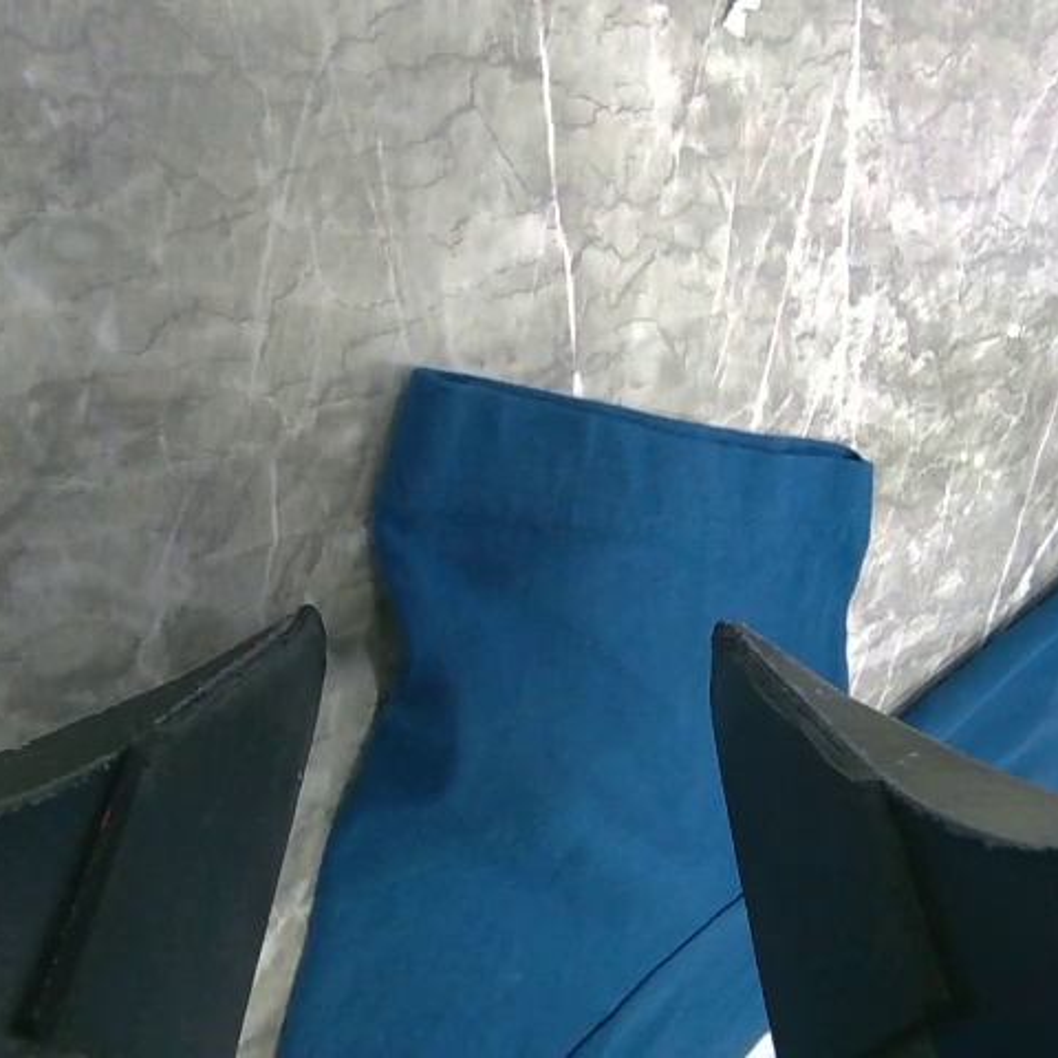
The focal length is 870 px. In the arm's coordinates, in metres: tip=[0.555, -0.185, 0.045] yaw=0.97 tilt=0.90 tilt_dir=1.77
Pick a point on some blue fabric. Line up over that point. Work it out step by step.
Blue fabric: pixel (530, 893)
Going straight down, the gripper lands at: (442, 603)
Gap right in the image ≈ 0.024 m
Gap up in the image ≈ -0.081 m
Image right, in the arm's axes = (cos(yaw), sin(yaw)) = (cos(0.97), sin(0.97)) = (0.565, 0.825)
Image up, in the arm's axes = (-sin(yaw), cos(yaw)) = (-0.825, 0.565)
Move = gap right × image right + gap up × image up = 0.024 × (0.565, 0.825) + (-0.081) × (-0.825, 0.565) = (0.080, -0.026) m
Target = tip + move = (0.555, -0.185) + (0.080, -0.026) = (0.635, -0.211) m
Length of the move = √(0.080² + (-0.026)²) = 0.084 m
Lined up before the move (within 0.02 m)? 0.084 ≥ 0.02, so no
